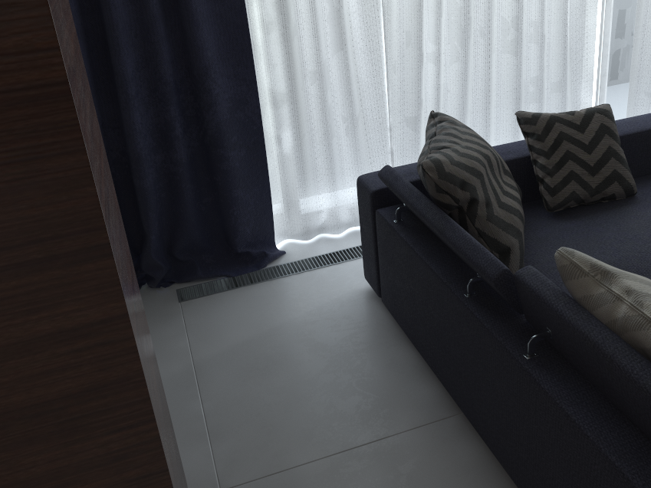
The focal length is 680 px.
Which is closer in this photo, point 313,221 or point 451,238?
point 451,238

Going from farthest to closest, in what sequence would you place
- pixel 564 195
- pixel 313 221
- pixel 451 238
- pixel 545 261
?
pixel 313 221
pixel 564 195
pixel 545 261
pixel 451 238

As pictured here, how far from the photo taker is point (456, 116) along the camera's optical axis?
3170 mm

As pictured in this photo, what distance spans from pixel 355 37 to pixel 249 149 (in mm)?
669

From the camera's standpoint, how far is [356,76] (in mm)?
2966

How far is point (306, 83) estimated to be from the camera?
2923mm

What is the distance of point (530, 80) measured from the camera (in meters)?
3.24

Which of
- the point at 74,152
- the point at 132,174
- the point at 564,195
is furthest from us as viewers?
the point at 132,174

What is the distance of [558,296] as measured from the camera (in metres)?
1.58

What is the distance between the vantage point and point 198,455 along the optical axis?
6.90 ft

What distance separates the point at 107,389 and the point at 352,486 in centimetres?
92

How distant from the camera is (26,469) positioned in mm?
1289

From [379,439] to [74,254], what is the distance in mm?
1246

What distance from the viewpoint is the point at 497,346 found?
1.74 meters

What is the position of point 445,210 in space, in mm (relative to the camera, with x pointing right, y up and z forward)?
(375, 105, 2097)

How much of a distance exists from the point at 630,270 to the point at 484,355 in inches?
26.2

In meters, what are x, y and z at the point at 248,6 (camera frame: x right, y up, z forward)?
(-0.31, 0.95, 2.67)

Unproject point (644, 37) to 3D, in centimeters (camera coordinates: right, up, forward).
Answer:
(159, 103, 327)

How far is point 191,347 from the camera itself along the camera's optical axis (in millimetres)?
2588

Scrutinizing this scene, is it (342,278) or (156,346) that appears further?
(342,278)

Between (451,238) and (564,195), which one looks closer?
(451,238)

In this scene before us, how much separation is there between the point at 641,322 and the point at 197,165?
2001 mm

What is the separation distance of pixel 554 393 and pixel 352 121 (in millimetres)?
1748
